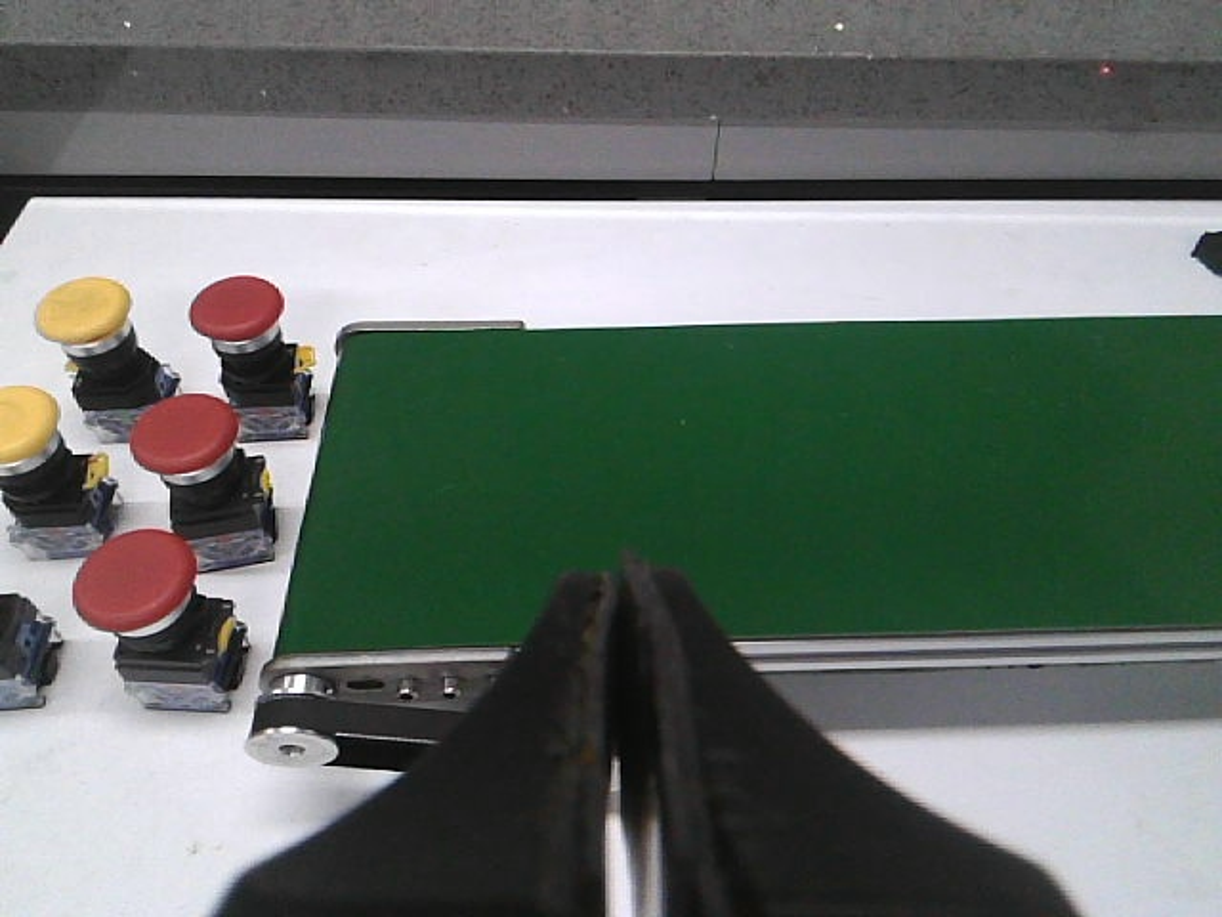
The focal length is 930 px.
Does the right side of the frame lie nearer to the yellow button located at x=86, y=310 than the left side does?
no
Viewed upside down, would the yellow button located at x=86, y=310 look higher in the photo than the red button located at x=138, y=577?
no
